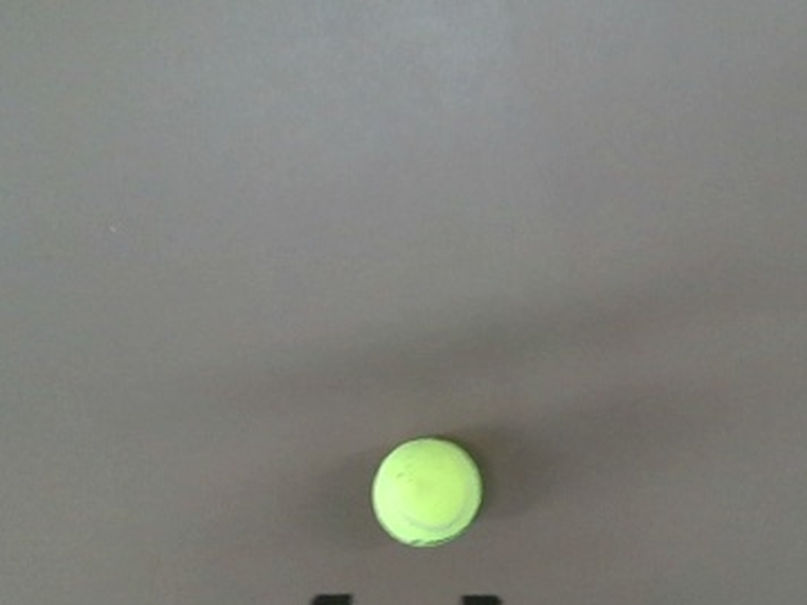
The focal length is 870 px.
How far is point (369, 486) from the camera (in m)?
0.58
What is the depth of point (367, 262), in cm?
54.9
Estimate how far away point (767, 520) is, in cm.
57.7
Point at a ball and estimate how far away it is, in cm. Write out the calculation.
Location: (430, 480)
Edge pixels: (372, 492), (479, 492)
Apparent span = 479 − 372 = 107 px
Actual span ≈ 6.5 cm
Distance from the camera = focal length × actual span ÷ apparent span = 870 × 6.5 ÷ 107 = 52.9 cm
